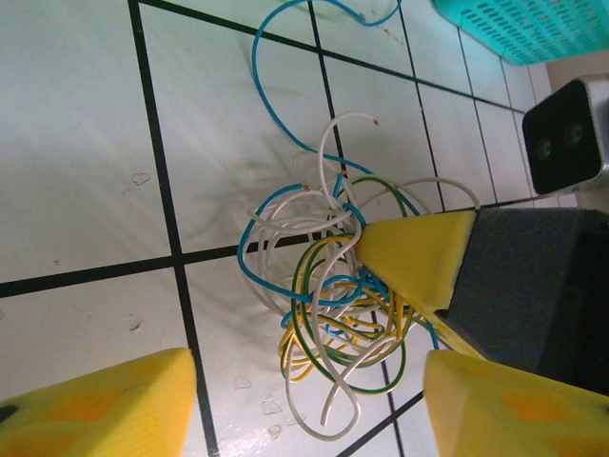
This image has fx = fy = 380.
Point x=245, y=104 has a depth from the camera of 16.6 centimeters.
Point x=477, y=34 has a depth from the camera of 34.9 centimeters.
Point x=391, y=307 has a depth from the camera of 14.4 centimeters.
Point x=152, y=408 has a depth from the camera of 7.0 centimeters.
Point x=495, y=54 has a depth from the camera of 40.1 centimeters.
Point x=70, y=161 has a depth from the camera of 11.7 centimeters.
